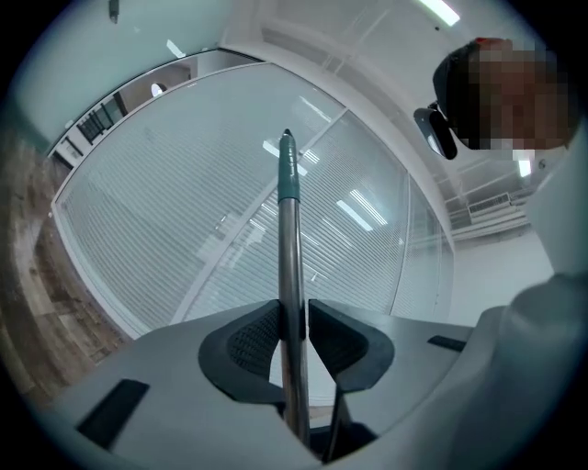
[request] Please tell me the depth of the spot at (220, 158) as seen from the camera.
[reply] 558 millimeters, roughly.
[request] How far does the camera sit from the spot at (372, 264)?
[reply] Somewhere near 764 millimeters.
[request] For this image, is the camera closer to the spot at (261, 168) or not, when compared with the spot at (378, 278)?
[reply] Yes.
[request] How far from the camera would you say the spot at (272, 122) is?
[reply] It's about 714 millimeters away.
